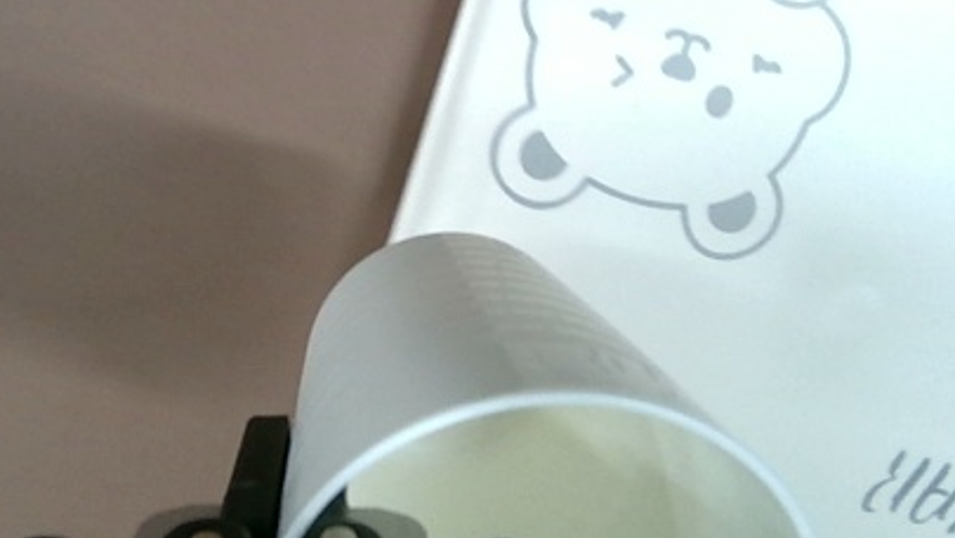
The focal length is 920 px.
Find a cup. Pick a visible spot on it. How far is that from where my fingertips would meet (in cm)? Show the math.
Where the fingertips would meet: pixel (294, 504), depth ~ 16.4 cm
Cup: pixel (472, 402), depth ~ 12.4 cm
Ahead = object depth - fingertip depth = 12.4 - 16.4 = -4.0 cm
Right of the fingertips ~ 2.7 cm
Down from the fingertips ~ -2.9 cm
Distance = sqrt(ahead**2 + right**2 + down**2) = sqrt((-4.0)**2 + 2.7**2 + (-2.9)**2) = 5.6 cm
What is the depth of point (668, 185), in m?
0.276
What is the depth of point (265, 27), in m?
0.261
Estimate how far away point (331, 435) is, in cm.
13.7
